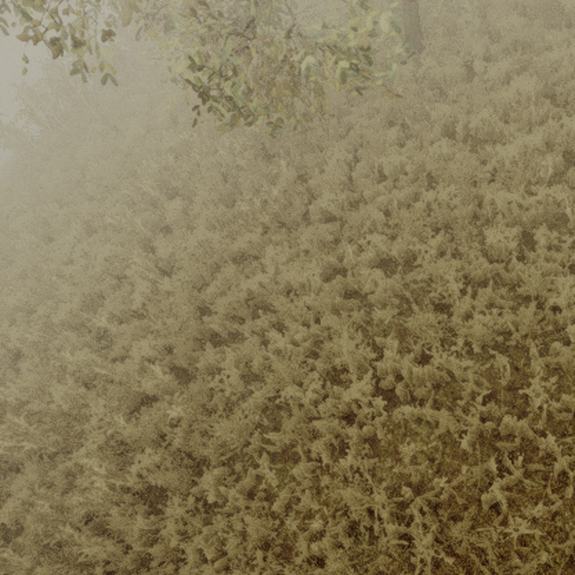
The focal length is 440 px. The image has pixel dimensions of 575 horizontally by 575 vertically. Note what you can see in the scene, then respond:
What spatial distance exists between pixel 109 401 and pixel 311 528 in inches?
142

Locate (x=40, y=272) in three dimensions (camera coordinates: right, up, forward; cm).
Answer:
(-565, 34, 1094)

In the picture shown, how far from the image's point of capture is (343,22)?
11482 mm

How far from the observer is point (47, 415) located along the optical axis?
800 cm

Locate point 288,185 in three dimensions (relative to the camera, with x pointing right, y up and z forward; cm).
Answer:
(5, 195, 854)

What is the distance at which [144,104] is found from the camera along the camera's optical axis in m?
14.5

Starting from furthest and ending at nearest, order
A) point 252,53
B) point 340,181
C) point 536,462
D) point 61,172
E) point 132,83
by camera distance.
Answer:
point 132,83 → point 61,172 → point 340,181 → point 252,53 → point 536,462

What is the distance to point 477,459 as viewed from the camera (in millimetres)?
4725

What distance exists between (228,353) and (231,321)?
68 centimetres

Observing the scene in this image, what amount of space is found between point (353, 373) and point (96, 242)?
24.2ft

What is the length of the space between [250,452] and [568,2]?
31.1 feet

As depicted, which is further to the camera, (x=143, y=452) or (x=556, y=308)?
(x=143, y=452)

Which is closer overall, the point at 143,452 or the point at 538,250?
the point at 538,250

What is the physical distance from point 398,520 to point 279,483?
5.21 ft

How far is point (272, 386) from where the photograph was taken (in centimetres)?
608

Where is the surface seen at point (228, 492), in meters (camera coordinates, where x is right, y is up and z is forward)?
(-0.71, -2.60, 5.72)

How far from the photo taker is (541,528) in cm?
411

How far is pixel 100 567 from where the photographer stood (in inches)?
220

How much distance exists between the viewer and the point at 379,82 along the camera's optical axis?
20.8ft

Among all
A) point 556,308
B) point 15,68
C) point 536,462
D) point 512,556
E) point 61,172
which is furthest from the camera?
point 15,68

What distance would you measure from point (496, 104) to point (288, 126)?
4540mm

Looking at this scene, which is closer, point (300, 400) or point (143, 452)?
point (300, 400)

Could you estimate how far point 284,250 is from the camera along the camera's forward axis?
7931 mm
